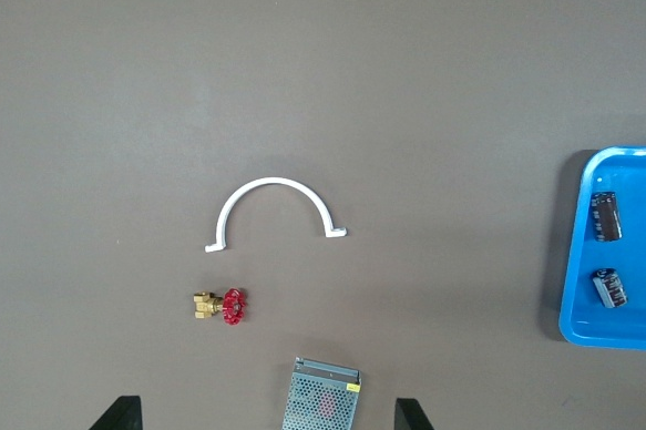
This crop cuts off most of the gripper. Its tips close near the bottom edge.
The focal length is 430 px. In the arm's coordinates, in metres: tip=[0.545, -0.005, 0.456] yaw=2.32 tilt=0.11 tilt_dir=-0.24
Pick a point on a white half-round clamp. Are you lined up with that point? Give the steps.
White half-round clamp: pixel (331, 232)
Going straight down, the gripper lands at: (316, 255)
Error right in the image ≈ 0.022 m
Error up in the image ≈ 0.035 m
Image right, in the arm's axes = (cos(yaw), sin(yaw)) = (cos(2.32), sin(2.32)) = (-0.681, 0.732)
Image up, in the arm's axes = (-sin(yaw), cos(yaw)) = (-0.732, -0.681)
Move = error right × image right + error up × image up = 0.022 × (-0.681, 0.732) + 0.035 × (-0.732, -0.681) = (-0.041, -0.008) m
New position = tip + move = (0.545, -0.005) + (-0.041, -0.008) = (0.504, -0.013) m
Length of the move = √((-0.041)² + (-0.008)²) = 0.042 m
Lined up (within 0.02 m)? 0.042 ≥ 0.02, so no
